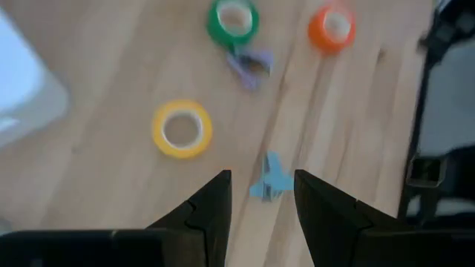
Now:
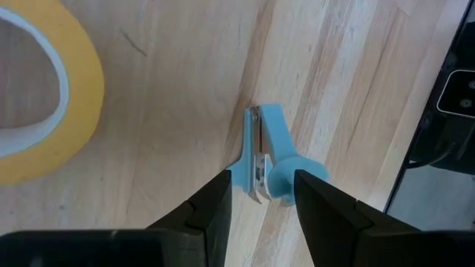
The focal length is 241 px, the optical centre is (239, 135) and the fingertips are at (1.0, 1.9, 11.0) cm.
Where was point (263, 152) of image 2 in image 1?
[267, 172]
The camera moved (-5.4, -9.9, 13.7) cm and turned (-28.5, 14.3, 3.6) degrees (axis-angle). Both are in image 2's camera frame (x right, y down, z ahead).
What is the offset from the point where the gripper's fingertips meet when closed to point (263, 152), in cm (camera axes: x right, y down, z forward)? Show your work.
Same point in image 1: (267, 172)
Lens distortion: small
With the camera's turn undone = (267, 172) rotated by (28.5, -14.3, -3.6) degrees = (204, 48)
Parallax in y = 48 - 152 = -104 px
Pixels from centre = 48 - 135 = -87 px
Depth = (focal length × move down - pixels from centre × move ahead) / parallax = (241 × (-9.9) - (-87) × 13.7) / (-104) = (-2385.9 - (-1191.9)) / (-104) = -1194 / (-104) = 11.5 cm
Right of the camera = (x - centre x) × depth / focal length = (263 - 239) × 11.5 / 241 = 1.1 cm
Down from the camera = (y - centre y) × depth / focal length = (152 - 135) × 11.5 / 241 = 0.8 cm
From the fingertips = (right, down, depth) - fingertips = (1.1, 0.8, 11.5) - (1.0, 1.9, 11.0) = (0.1, -1.1, 0.5) cm
Between the fingers? maybe
